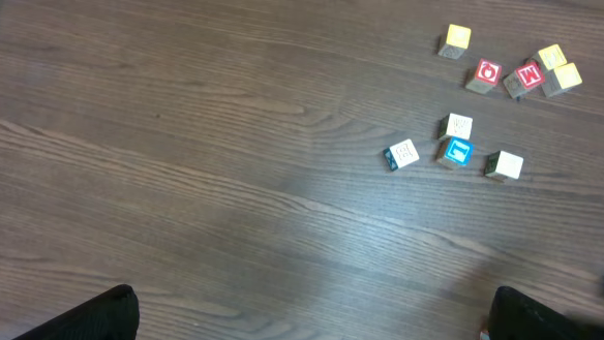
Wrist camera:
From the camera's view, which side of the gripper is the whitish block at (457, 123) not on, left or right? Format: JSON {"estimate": "left"}
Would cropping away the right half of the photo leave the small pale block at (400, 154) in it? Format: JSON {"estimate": "no"}
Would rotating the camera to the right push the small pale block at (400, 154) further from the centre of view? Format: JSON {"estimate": "no"}
